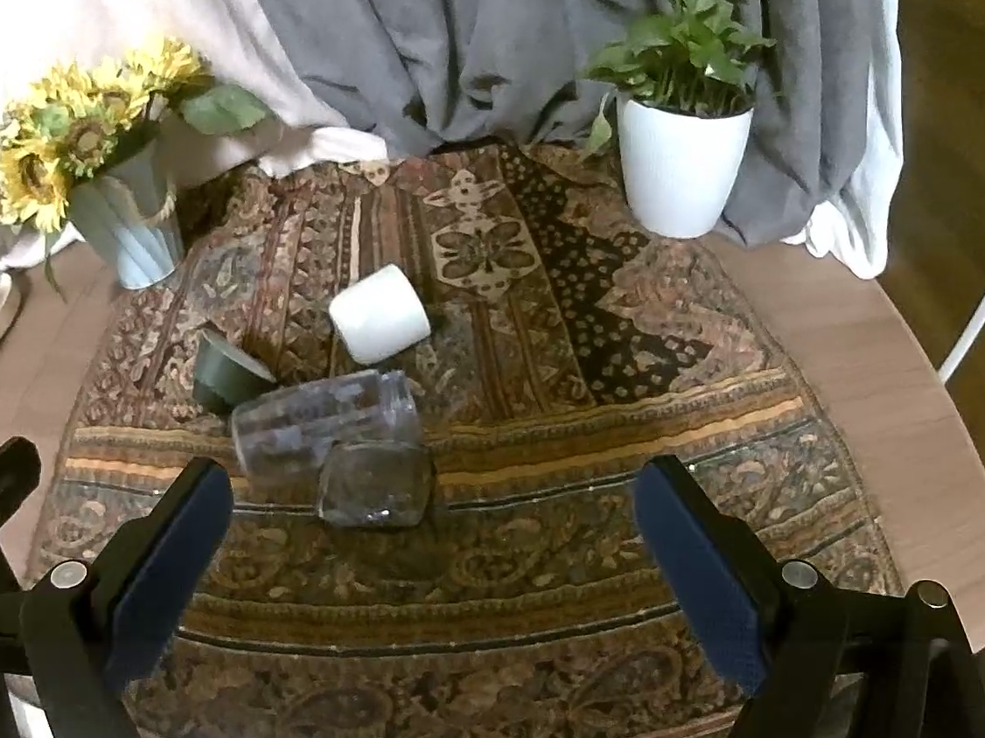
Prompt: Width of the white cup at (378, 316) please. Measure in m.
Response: I'd say 0.067 m.

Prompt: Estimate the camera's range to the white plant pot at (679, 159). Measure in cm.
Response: About 44.9 cm.

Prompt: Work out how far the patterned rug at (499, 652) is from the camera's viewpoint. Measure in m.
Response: It's about 0.269 m away.

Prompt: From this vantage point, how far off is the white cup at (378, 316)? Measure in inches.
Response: 16.5 in.

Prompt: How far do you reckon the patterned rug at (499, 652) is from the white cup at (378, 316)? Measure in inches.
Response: They're about 10.2 in apart.

